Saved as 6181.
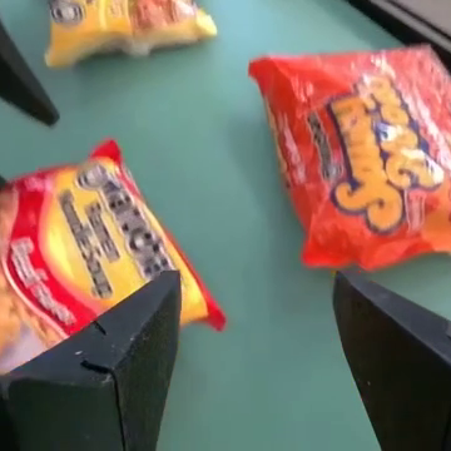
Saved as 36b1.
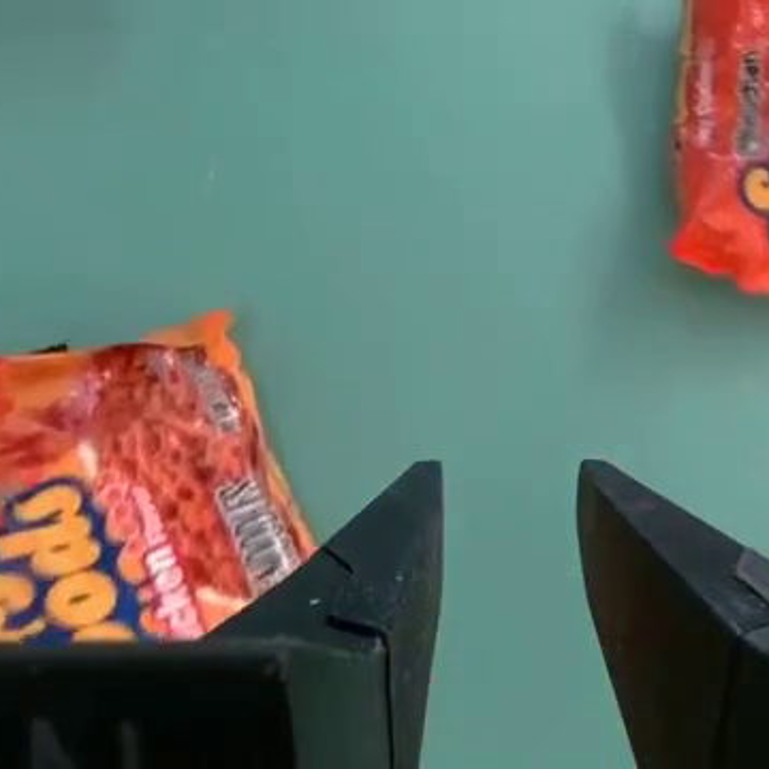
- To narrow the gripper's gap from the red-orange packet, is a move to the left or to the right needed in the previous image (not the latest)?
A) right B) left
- A)
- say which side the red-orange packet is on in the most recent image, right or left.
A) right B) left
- B)
